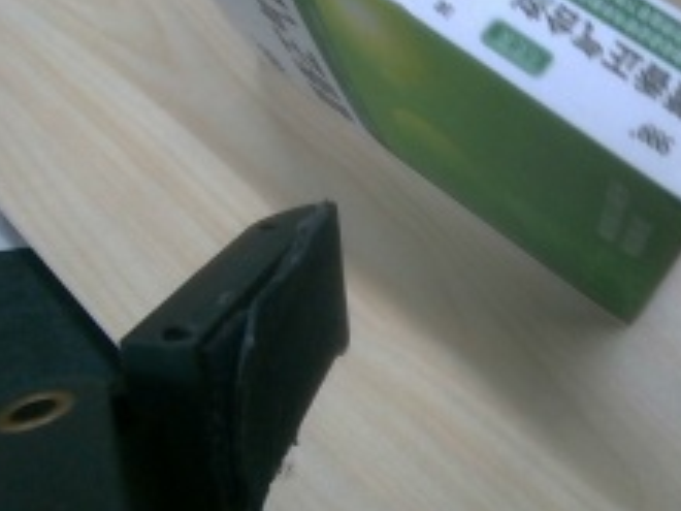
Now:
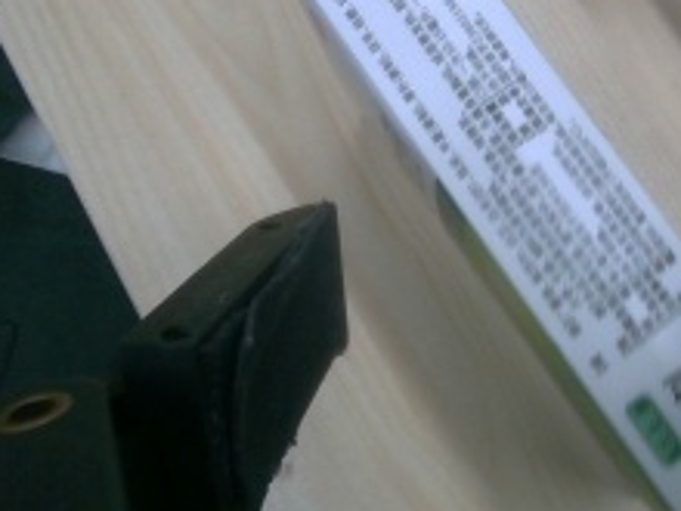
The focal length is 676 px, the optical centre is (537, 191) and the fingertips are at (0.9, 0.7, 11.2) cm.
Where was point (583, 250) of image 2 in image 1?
out of view
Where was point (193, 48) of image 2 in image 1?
[84, 47]
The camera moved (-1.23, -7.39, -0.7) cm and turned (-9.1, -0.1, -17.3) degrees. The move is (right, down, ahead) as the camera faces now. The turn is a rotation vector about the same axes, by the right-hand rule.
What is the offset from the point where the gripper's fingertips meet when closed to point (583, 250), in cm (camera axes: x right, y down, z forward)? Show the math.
Match in image 1: out of view, so can't triangulate
Estimated depth: about 10.7 cm
Right of the camera = (x - centre x) * depth / focal length = (583 - 537) * 10.7 / 676 = 0.7 cm
Down from the camera = (y - centre y) * depth / focal length = (250 - 191) * 10.7 / 676 = 0.9 cm
From the fingertips = (right, down, depth) - fingertips = (0.7, 0.9, 10.7) - (0.9, 0.7, 11.2) = (-0.2, 0.2, -0.5) cm
Between the fingers? yes
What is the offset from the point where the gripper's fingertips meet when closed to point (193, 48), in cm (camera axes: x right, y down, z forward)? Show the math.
Match in image 1: (84, 47)
Lens distortion: small
Without the rotation = (84, 47) rotated by (9.1, 0.1, 17.3) degrees = (140, -208)
Parallax in y = -208 - 48 = -256 px
Pixels from centre = -208 - 191 = -399 px
Depth = (focal length * move down - pixels from centre * move ahead) / parallax = (676 * (-7.39) - (-399) * (-0.7)) / (-256) = (-4995.64 - 279.3) / (-256) = -5274.94 / (-256) = 20.6 cm
Right of the camera = (x - centre x) * depth / focal length = (193 - 537) * 20.6 / 676 = -10.5 cm
Down from the camera = (y - centre y) * depth / focal length = (48 - 191) * 20.6 / 676 = -4.4 cm
From the fingertips = (right, down, depth) - fingertips = (-10.5, -4.4, 20.6) - (0.9, 0.7, 11.2) = (-11.4, -5.1, 9.4) cm
Between the fingers? no
